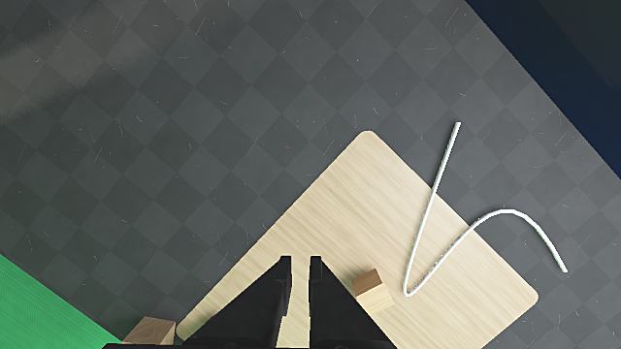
The block at <372, 292> has a depth from the camera of thirty-two centimetres.
For the cube at <151, 332> versus point <308, 11>, closer to the camera is point <308, 11>.
The camera depth at point <181, 91> is thirty-one centimetres.
Point <305, 122> appears at a camera distance of thirty-two centimetres.
The actual distance between the cube at <151, 332> and the block at <372, 292> is close to thirty-one centimetres.
Measured from the camera, point <564, 16> is thirty-eight centimetres away.
The distance from point <562, 322> to point <109, 273> is sixty-nine centimetres.
From the look of it, point <109, 273> is thirty-five centimetres from the camera.
